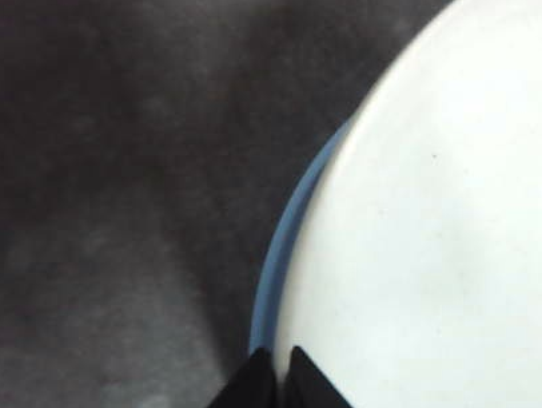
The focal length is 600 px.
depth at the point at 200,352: 0.188 m.
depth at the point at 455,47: 0.131 m.
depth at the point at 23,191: 0.177 m.
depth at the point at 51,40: 0.184 m.
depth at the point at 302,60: 0.212 m.
